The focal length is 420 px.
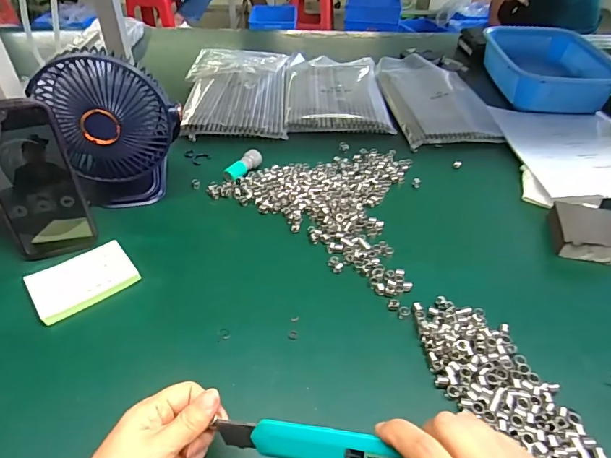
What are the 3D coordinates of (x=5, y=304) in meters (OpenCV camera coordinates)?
(-0.298, 0.075, 0.418)

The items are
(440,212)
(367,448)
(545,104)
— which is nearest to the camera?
(367,448)

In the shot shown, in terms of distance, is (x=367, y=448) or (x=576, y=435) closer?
(x=367, y=448)

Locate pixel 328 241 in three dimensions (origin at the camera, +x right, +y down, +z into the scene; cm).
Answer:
(2.7, 1.5, 50.0)

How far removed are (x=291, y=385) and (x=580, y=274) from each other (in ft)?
1.193

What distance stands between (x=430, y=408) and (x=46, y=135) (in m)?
0.442

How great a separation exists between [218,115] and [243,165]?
162mm

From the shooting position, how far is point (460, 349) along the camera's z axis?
0.381 metres

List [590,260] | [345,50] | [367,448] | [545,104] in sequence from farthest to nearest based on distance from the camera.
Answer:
[345,50] → [545,104] → [590,260] → [367,448]

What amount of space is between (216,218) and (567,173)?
50.2 cm

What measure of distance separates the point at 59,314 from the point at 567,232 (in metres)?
0.557

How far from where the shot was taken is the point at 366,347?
1.322 ft

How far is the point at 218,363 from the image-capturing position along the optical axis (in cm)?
38.1

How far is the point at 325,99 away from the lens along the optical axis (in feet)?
2.560

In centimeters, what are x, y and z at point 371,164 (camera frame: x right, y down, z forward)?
(9.8, -9.7, 62.9)

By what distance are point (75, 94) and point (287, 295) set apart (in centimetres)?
31.5

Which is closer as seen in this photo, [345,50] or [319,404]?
[319,404]

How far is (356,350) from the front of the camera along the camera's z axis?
1.311 ft

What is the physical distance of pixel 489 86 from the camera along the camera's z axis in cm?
91.5

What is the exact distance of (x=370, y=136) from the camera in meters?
0.714

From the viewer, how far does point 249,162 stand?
0.608 metres

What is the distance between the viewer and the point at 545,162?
0.639 m

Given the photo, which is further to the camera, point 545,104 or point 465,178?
point 545,104
